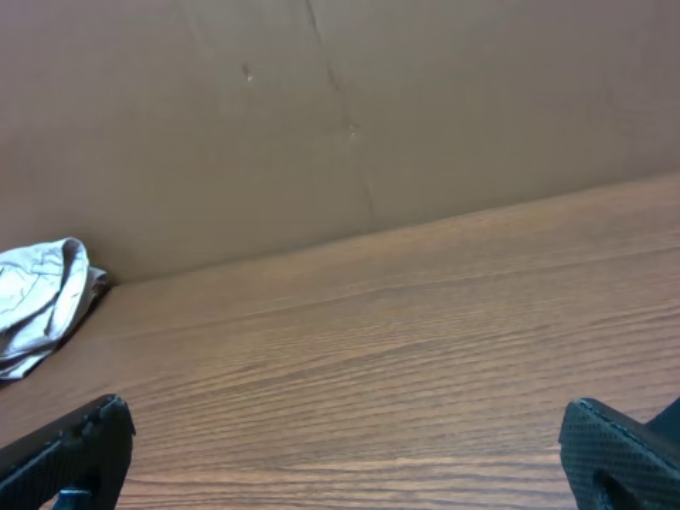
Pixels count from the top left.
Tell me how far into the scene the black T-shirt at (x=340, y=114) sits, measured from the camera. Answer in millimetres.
Not visible.
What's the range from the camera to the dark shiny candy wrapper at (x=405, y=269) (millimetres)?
Not in view.
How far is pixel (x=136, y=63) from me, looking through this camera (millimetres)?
586 millimetres.
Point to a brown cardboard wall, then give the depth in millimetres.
(x=350, y=115), 585 millimetres
